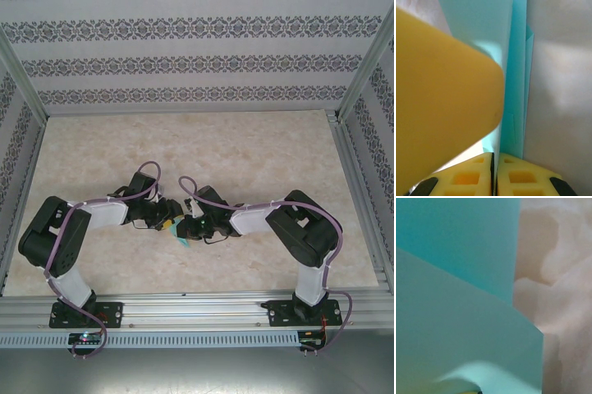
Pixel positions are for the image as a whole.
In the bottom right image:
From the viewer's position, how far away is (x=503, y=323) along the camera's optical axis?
0.09m

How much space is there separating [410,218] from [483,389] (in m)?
0.06

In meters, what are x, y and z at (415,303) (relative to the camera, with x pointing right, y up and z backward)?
(-0.020, -0.002, -0.072)

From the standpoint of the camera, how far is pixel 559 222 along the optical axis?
97 millimetres

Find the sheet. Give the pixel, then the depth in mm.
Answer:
(424, 346), 76 mm

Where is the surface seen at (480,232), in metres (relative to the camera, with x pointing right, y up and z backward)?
(-0.004, 0.018, -0.078)

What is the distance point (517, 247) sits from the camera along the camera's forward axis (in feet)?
0.29

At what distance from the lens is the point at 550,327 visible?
0.12 metres

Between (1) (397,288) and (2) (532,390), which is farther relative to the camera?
(2) (532,390)

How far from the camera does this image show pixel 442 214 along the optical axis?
7.0 cm

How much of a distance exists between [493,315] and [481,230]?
1.03 inches

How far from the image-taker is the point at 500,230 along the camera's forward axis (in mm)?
82

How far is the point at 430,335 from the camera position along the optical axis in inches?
3.01

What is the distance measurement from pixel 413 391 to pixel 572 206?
0.08 meters

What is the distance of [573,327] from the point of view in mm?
127

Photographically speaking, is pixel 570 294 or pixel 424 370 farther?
pixel 570 294
